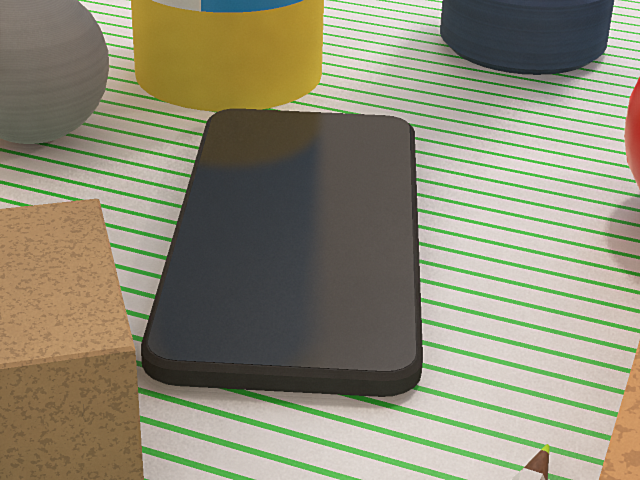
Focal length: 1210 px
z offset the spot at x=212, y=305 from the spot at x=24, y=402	7.2cm
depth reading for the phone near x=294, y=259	36.0cm
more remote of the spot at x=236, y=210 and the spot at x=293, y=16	the spot at x=293, y=16
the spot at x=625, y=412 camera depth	19.9cm
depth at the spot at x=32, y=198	40.3cm
